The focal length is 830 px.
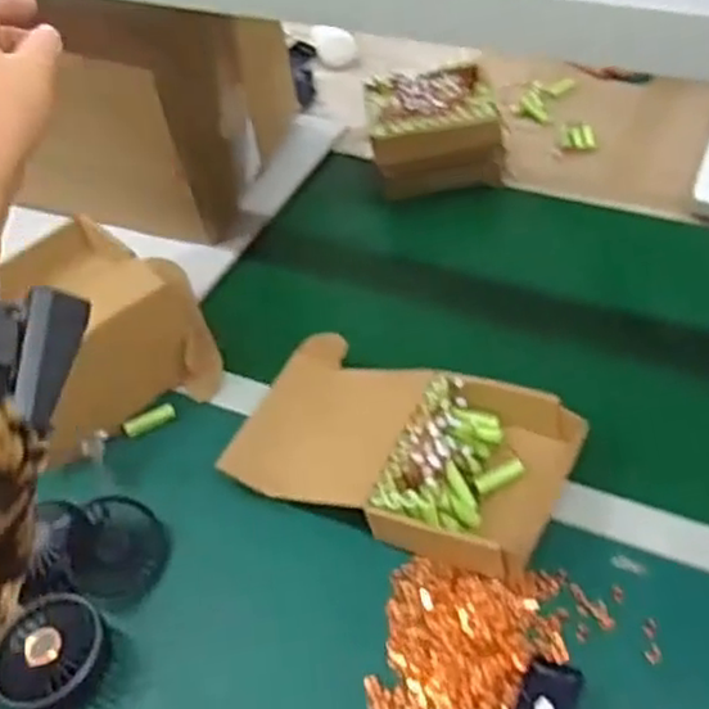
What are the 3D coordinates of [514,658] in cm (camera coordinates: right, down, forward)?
(13.1, 24.2, 68.8)

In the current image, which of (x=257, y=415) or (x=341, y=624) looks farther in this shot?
(x=257, y=415)

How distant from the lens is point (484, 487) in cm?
77.5

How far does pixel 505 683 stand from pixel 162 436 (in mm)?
422

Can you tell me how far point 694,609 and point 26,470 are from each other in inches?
21.91

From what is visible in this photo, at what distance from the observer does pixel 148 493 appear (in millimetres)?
835

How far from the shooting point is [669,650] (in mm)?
673

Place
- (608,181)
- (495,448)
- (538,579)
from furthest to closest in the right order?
(608,181), (495,448), (538,579)

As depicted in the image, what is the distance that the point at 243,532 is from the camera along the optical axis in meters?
0.803

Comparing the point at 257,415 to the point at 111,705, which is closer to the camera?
the point at 111,705

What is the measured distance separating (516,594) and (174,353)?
1.362ft

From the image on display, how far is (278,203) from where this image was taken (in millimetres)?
1103

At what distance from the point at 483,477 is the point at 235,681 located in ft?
0.882

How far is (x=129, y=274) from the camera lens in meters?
0.883

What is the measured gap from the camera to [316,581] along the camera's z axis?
2.501ft

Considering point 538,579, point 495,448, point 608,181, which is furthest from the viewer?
point 608,181

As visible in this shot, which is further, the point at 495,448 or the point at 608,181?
the point at 608,181

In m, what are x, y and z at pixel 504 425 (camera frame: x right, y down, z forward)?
(0.147, 0.067, 0.806)

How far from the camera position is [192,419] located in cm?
90.9

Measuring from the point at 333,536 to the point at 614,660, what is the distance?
263 mm

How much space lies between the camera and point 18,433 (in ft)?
1.157

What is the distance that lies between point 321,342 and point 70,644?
356 mm

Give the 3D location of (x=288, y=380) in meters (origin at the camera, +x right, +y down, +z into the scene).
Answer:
(-0.065, 0.024, 0.862)
